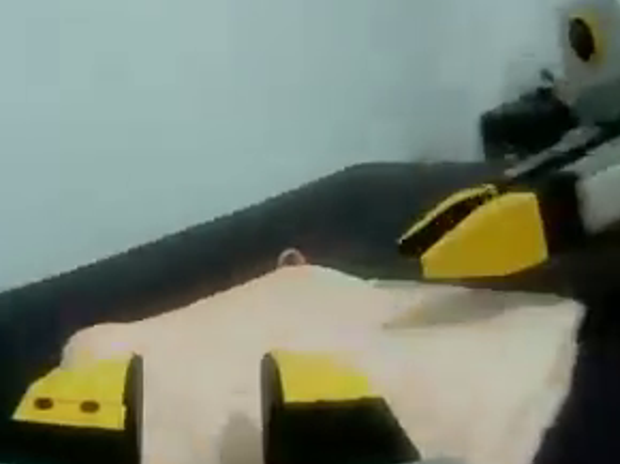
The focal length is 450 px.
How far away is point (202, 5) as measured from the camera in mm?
508

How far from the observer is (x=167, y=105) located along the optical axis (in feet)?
1.64

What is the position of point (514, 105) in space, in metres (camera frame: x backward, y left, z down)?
(-1.317, -0.673, -0.365)

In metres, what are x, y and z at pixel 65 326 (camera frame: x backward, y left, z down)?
(-0.306, 0.181, 0.079)

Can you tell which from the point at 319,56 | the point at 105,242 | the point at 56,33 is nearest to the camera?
the point at 56,33

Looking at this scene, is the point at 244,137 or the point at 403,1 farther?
the point at 403,1

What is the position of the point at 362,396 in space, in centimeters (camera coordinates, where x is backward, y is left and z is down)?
(-9.4, -1.3, 3.6)

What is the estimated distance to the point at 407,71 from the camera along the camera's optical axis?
90.7 cm

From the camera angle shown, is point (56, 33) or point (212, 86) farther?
point (212, 86)

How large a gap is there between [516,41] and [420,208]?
1.31 m

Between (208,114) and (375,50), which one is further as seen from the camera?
(375,50)

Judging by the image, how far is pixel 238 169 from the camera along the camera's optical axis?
0.60 m

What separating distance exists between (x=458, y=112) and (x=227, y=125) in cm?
78.3

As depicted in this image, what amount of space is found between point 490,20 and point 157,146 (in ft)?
4.01

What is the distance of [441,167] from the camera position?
678mm

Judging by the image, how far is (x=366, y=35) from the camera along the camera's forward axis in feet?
2.57

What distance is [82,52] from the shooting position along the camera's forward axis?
1.326 ft

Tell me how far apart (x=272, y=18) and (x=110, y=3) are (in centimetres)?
25.7

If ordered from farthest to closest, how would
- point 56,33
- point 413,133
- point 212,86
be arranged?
point 413,133, point 212,86, point 56,33

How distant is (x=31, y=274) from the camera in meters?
0.40

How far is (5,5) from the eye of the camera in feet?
1.07

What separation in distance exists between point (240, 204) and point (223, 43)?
0.711 feet

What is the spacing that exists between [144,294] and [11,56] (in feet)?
0.88
